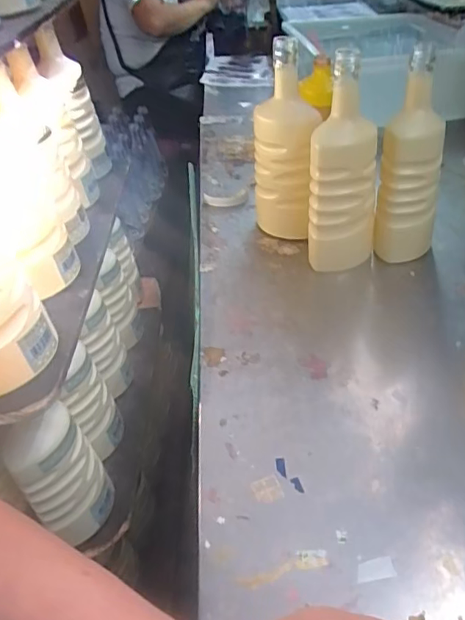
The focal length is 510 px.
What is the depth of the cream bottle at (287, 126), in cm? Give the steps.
Edge pixels: (287, 36), (287, 240)
True size ≈ 26.8 cm
Apparent size = 240 - 36 = 204 px
Distance = focal length * true size / apparent size = 510 * 26.8 / 204 = 67.0 cm
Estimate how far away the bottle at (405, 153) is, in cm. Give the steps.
Edge pixels: (425, 42), (400, 263)
True size ≈ 27.3 cm
Apparent size = sqrt((425 - 400)^2 + (263 - 42)^2) = 222 px
Distance = focal length * true size / apparent size = 510 * 27.3 / 222 = 62.7 cm
